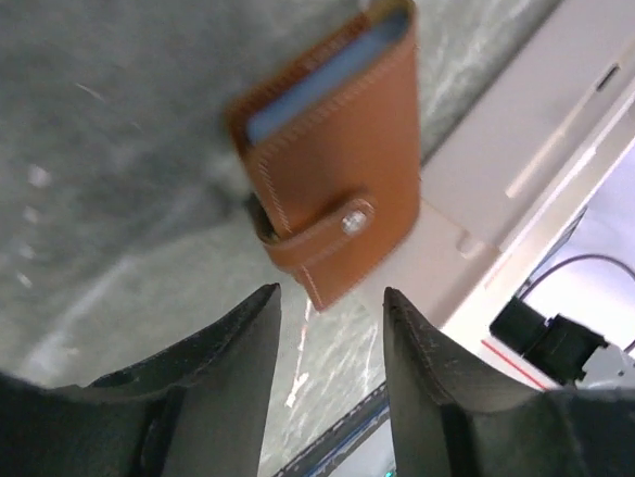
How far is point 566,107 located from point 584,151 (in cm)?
2.6

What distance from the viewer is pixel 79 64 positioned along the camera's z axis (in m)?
0.10

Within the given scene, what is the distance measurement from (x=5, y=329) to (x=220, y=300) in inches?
2.92

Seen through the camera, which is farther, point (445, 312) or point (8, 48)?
point (445, 312)

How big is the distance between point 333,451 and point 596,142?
372mm

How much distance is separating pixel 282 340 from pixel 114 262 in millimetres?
123

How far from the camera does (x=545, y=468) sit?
33 millimetres

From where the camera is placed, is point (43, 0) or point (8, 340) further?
point (8, 340)

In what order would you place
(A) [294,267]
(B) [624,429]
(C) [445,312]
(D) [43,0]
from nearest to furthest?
(B) [624,429], (D) [43,0], (A) [294,267], (C) [445,312]

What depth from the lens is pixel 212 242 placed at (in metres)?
0.16

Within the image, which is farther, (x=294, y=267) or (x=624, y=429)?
(x=294, y=267)

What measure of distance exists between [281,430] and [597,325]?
28.85 inches

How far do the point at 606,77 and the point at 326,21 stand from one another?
15.2 cm

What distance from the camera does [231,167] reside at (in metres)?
0.15

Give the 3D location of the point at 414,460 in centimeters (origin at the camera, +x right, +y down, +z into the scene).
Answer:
(1.6, 3.6, 7.4)

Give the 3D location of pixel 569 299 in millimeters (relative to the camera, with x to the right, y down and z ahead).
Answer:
(474, 114, 845)

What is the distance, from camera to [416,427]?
2.82 inches

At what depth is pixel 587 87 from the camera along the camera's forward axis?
0.21 metres

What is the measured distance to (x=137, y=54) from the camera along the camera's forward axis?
0.11 meters

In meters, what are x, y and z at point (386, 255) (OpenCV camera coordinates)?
(0.032, 0.008, 0.211)

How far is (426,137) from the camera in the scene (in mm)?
226

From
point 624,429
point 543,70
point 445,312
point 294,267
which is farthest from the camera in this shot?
point 543,70

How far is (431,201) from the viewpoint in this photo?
22.9 centimetres
